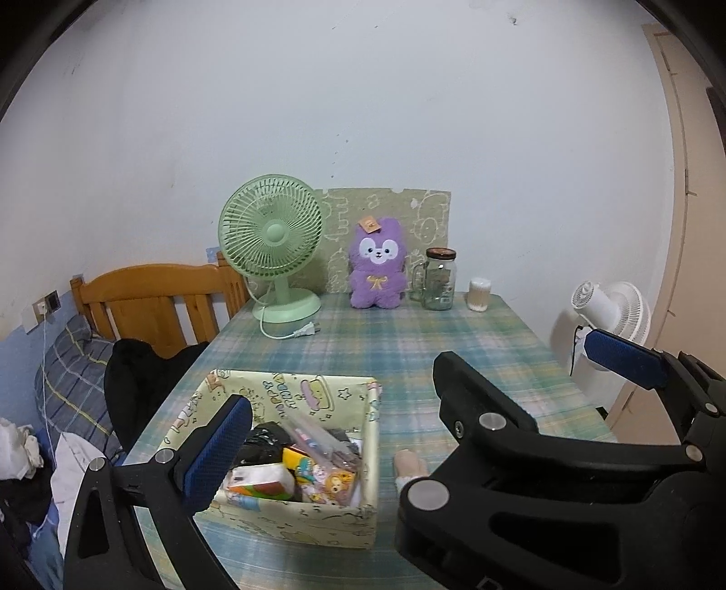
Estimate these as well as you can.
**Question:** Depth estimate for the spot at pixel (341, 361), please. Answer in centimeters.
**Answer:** 48.2 centimeters.

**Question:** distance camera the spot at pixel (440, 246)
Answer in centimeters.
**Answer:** 70.9 centimeters.

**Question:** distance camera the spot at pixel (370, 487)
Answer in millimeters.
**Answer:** 174 millimeters.

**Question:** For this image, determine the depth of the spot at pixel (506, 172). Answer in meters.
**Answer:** 0.609 meters.

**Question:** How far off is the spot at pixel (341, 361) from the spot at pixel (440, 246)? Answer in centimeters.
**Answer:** 42.5 centimeters.

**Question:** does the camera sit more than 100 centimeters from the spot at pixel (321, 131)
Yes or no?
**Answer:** No.

